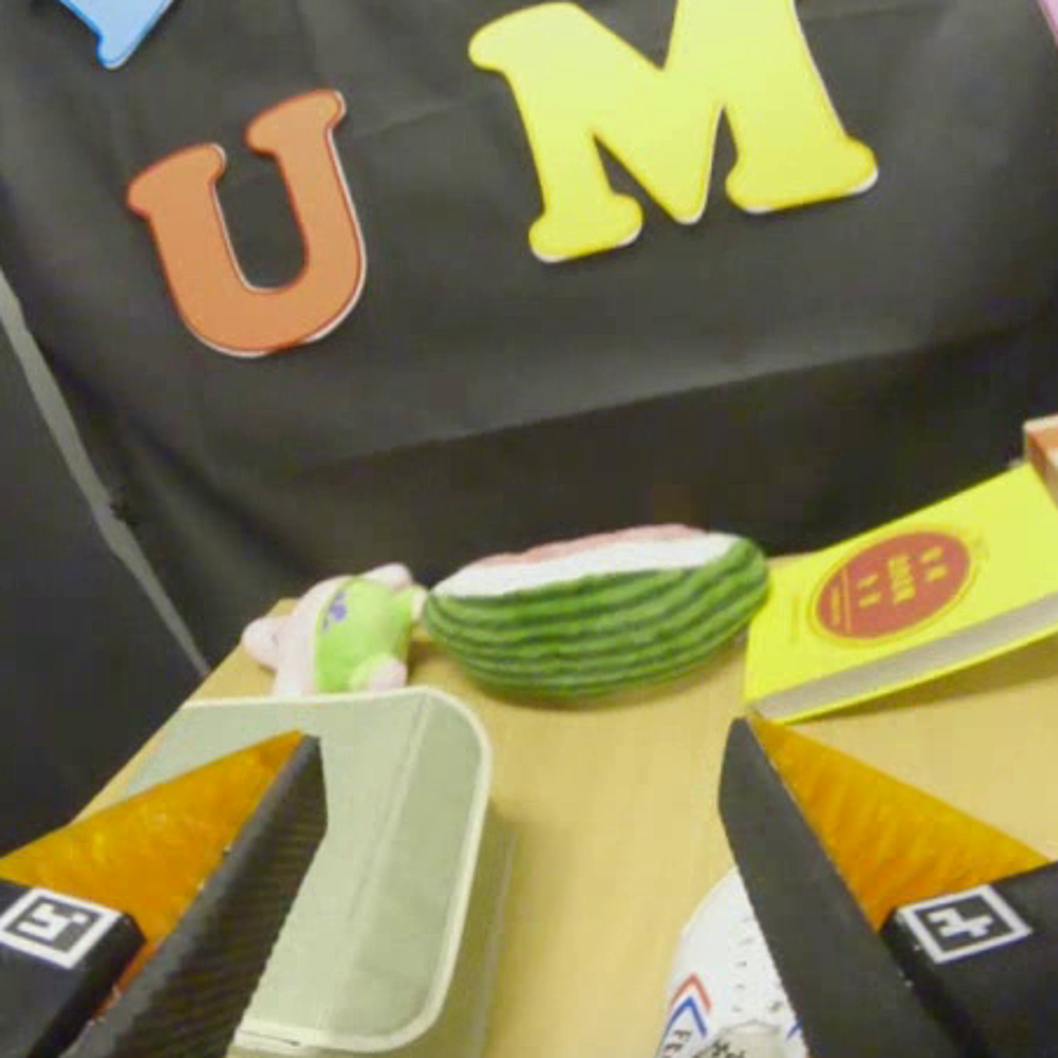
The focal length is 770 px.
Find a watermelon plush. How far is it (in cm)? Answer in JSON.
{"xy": [595, 605], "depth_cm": 57.7}
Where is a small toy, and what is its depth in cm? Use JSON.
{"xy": [338, 630], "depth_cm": 66.7}
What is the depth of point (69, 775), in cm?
89.0
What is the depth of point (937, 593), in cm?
50.8
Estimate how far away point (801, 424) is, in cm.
79.7
